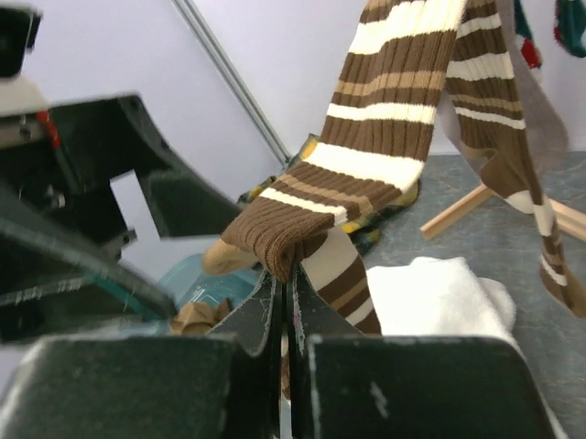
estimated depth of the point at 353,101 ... 16 centimeters
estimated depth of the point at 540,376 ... 39 centimeters
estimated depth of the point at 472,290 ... 43 centimeters
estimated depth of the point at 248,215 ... 15 centimeters
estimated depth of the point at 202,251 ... 94 centimeters
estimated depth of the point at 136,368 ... 3 centimeters
